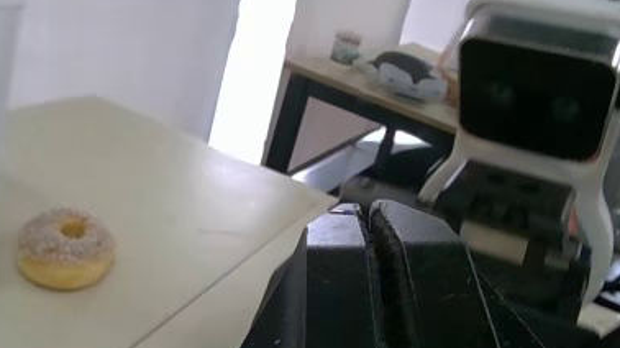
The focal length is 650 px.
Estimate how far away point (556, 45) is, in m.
0.16
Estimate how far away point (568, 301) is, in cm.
17.7
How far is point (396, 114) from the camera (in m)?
1.42
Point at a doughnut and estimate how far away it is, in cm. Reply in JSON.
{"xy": [64, 250], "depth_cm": 49.1}
